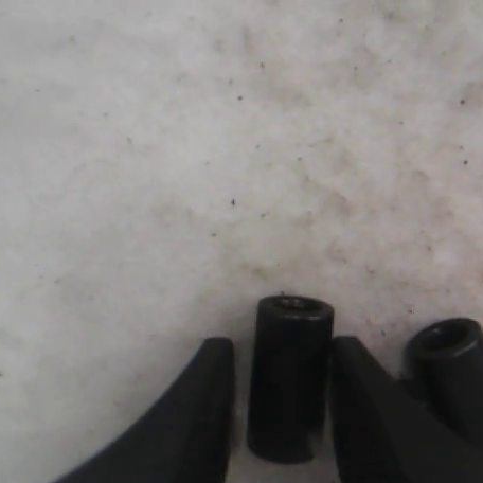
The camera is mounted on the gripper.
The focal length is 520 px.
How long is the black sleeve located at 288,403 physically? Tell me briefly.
Lengthwise, the black sleeve located at 288,403 comes in at around 1.4in.

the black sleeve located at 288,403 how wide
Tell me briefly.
The breadth of the black sleeve located at 288,403 is about 0.6in.

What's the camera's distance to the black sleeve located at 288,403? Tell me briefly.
The black sleeve located at 288,403 lies at roughly 4.3in from the camera.

